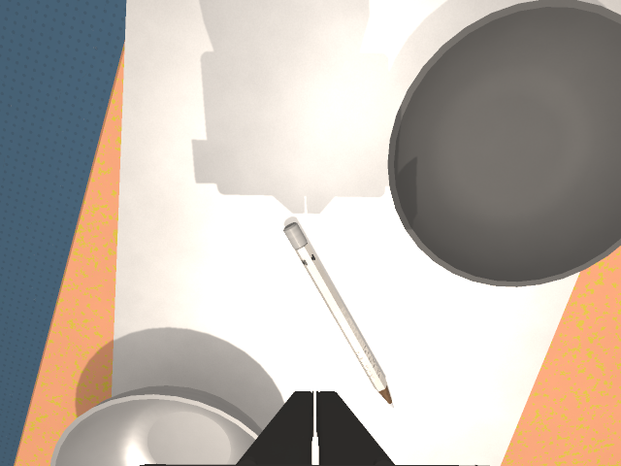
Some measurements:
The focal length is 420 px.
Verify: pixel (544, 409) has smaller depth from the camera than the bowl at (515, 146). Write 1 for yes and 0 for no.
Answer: 0
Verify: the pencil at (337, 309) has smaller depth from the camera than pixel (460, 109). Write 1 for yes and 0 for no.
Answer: 0
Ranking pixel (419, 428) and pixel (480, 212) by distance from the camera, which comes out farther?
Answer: Pixel (419, 428).
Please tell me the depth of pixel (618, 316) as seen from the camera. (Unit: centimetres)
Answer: 25.4 centimeters.
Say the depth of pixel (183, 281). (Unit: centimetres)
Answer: 25.8 centimeters.
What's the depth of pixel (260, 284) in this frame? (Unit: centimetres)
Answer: 25.7 centimeters.
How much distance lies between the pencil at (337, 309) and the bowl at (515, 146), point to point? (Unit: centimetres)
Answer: 13.3 centimeters.
